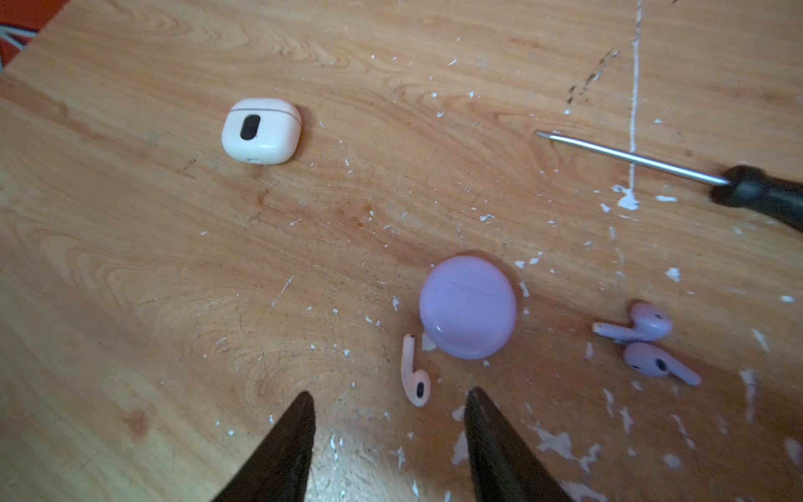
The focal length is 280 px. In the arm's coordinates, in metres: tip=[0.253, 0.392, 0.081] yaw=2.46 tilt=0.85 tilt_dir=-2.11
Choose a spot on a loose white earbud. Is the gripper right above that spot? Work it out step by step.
Loose white earbud: at (417, 377)
Going straight down, the gripper lands at: (405, 388)
Error right in the image ~ 0.006 m
Error up in the image ~ 0.005 m
Image right, in the arm's axes = (cos(yaw), sin(yaw)) = (cos(2.46), sin(2.46)) = (-0.777, 0.630)
Image up, in the arm's axes = (-sin(yaw), cos(yaw)) = (-0.630, -0.777)
Move = error right * image right + error up * image up = 0.006 * (-0.777, 0.630) + 0.005 * (-0.630, -0.777) = (-0.008, 0.000) m
Goal = tip + move = (0.253, 0.392) + (-0.008, 0.000) = (0.245, 0.392) m
Length of the move = sqrt((-0.008)**2 + 0.000**2) = 0.008 m
Lined up (within 0.02 m)? 0.008 < 0.02, so yes
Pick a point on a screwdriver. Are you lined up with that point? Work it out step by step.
Screwdriver: at (695, 174)
Going straight down, the gripper lands at: (405, 388)
Error right in the image ~ 0.172 m
Error up in the image ~ 0.106 m
Image right, in the arm's axes = (cos(yaw), sin(yaw)) = (cos(2.46), sin(2.46)) = (-0.777, 0.630)
Image up, in the arm's axes = (-sin(yaw), cos(yaw)) = (-0.630, -0.777)
Move = error right * image right + error up * image up = 0.172 * (-0.777, 0.630) + 0.106 * (-0.630, -0.777) = (-0.200, 0.026) m
Goal = tip + move = (0.253, 0.392) + (-0.200, 0.026) = (0.053, 0.418) m
Length of the move = sqrt((-0.200)**2 + 0.026**2) = 0.202 m
Lined up (within 0.02 m)? 0.202 >= 0.02, so no
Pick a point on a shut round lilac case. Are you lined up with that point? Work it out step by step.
Shut round lilac case: at (469, 306)
Going straight down, the gripper lands at: (405, 388)
Error right in the image ~ 0.034 m
Error up in the image ~ 0.036 m
Image right, in the arm's axes = (cos(yaw), sin(yaw)) = (cos(2.46), sin(2.46)) = (-0.777, 0.630)
Image up, in the arm's axes = (-sin(yaw), cos(yaw)) = (-0.630, -0.777)
Move = error right * image right + error up * image up = 0.034 * (-0.777, 0.630) + 0.036 * (-0.630, -0.777) = (-0.049, -0.007) m
Goal = tip + move = (0.253, 0.392) + (-0.049, -0.007) = (0.204, 0.385) m
Length of the move = sqrt((-0.049)**2 + (-0.007)**2) = 0.049 m
Lined up (within 0.02 m)? 0.049 >= 0.02, so no
